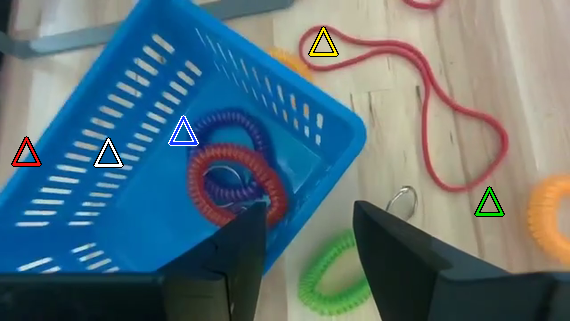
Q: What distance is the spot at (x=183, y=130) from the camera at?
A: Looks like 0.181 metres.
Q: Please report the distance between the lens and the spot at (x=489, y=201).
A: 0.144 metres, roughly.
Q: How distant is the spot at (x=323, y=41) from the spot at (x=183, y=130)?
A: ~0.104 metres
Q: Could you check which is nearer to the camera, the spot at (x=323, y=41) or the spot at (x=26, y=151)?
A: The spot at (x=323, y=41), it seems.
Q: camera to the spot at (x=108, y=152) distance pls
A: The camera is 0.158 metres from the spot at (x=108, y=152).
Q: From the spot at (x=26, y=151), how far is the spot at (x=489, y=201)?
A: About 0.303 metres, straight-line.
